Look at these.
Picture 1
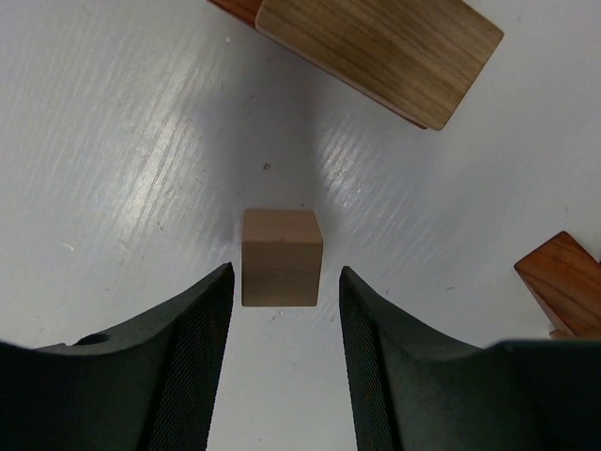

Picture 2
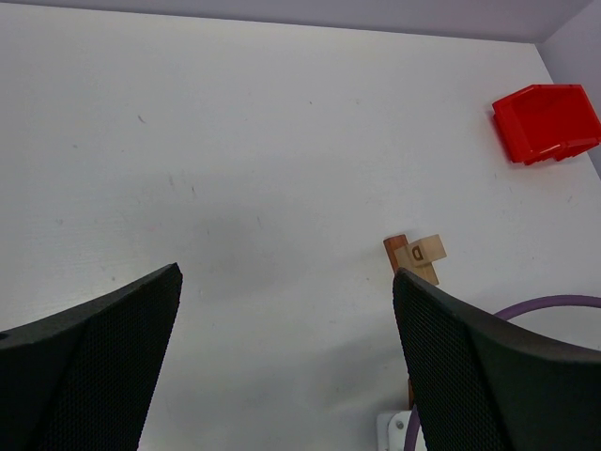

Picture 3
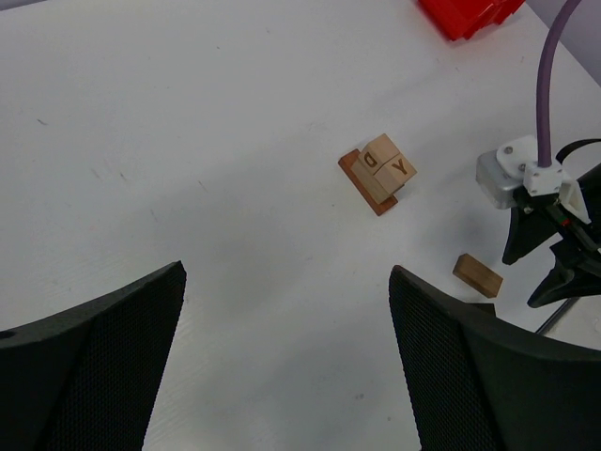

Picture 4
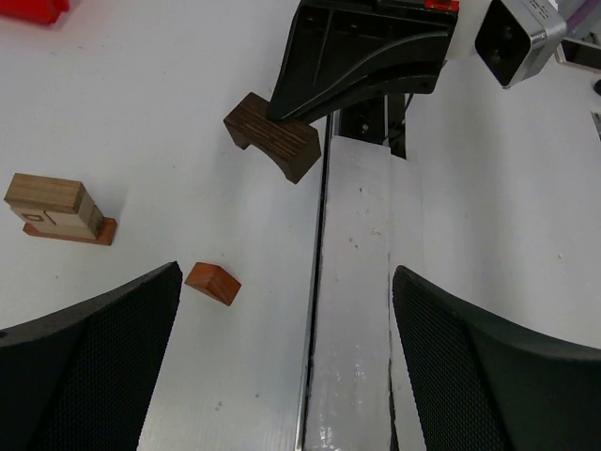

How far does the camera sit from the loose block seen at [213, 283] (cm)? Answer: 40.1 centimetres
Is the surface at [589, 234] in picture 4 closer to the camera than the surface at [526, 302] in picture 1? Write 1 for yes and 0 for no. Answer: 0
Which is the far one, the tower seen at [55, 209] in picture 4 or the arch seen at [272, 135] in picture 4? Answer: The tower
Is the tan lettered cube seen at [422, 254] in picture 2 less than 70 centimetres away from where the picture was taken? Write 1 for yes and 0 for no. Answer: 1
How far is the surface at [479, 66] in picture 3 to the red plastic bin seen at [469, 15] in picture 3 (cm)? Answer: 8.4 centimetres
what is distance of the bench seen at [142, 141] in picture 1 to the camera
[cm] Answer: 14.1 centimetres
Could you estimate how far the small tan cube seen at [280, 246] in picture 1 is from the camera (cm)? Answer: 13.0 centimetres
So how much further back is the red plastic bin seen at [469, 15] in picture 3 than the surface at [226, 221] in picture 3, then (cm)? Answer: 17.9 centimetres
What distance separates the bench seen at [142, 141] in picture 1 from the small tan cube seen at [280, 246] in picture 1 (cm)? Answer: 6.8 centimetres
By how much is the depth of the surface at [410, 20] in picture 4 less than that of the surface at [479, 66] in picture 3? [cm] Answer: 39.0 centimetres
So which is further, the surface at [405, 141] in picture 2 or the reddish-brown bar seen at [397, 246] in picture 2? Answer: The surface at [405, 141] in picture 2
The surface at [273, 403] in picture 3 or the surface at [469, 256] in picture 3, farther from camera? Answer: The surface at [469, 256] in picture 3
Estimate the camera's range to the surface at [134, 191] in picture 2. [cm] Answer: 42.1 centimetres
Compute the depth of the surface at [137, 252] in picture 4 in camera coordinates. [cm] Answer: 42.3 centimetres
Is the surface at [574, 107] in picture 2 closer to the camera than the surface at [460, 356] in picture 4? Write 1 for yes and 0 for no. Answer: 0
